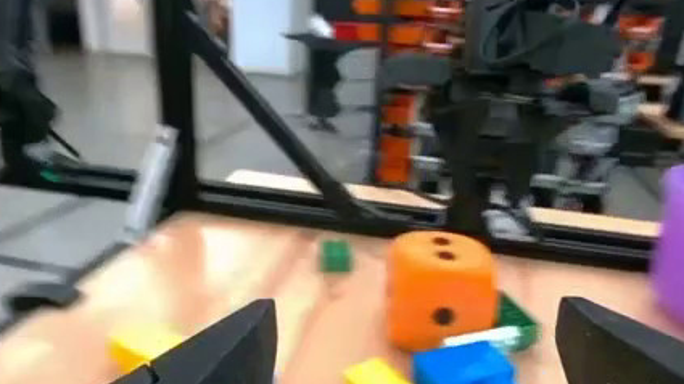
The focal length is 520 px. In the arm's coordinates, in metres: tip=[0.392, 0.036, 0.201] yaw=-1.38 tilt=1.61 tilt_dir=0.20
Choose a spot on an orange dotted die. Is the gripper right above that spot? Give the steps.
Orange dotted die: pixel (443, 275)
Going straight down, the gripper lands: below the picture
Gap right in the picture: about 0.056 m
Gap up in the picture: about 0.267 m
Picture right, in the arm's axes = (cos(yaw), sin(yaw)) = (cos(-1.38), sin(-1.38)) = (0.190, -0.982)
Picture up, in the arm's axes = (-sin(yaw), cos(yaw)) = (0.982, 0.190)
Move = gap right * picture right + gap up * picture up = 0.056 * (0.190, -0.982) + 0.267 * (0.982, 0.190) = (0.273, -0.004) m
Target = tip + move = (0.392, 0.036) + (0.273, -0.004) = (0.665, 0.032) m
Length of the move = sqrt(0.273^2 + (-0.004)^2) = 0.273 m
Lined up (within 0.02 m)? 0.273 >= 0.02, so no
